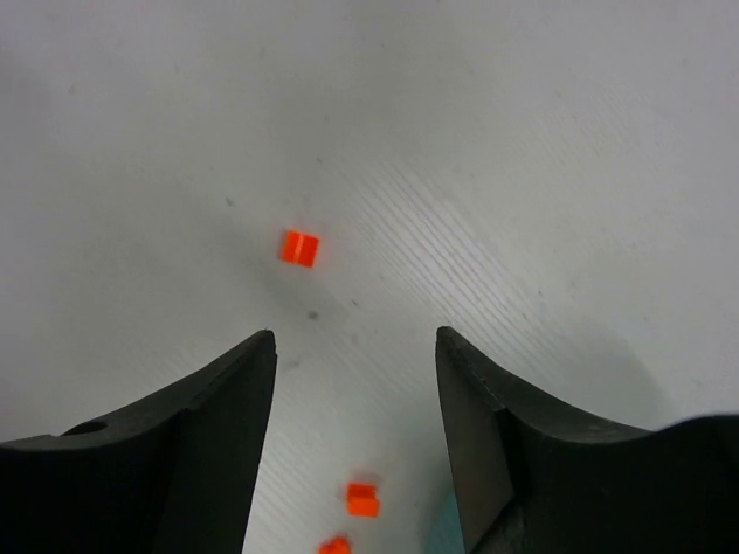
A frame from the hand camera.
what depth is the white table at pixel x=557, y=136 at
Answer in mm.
I'd estimate 251 mm.
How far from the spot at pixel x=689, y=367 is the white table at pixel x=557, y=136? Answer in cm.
Close to 16.5 cm.
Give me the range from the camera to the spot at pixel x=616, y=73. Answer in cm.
It's roughly 25.4 cm from the lens.
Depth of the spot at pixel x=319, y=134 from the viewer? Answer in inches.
Roughly 9.1 in from the viewpoint.
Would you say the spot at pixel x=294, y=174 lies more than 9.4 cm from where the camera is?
Yes.
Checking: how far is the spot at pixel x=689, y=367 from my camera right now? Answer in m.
About 0.279 m from the camera.
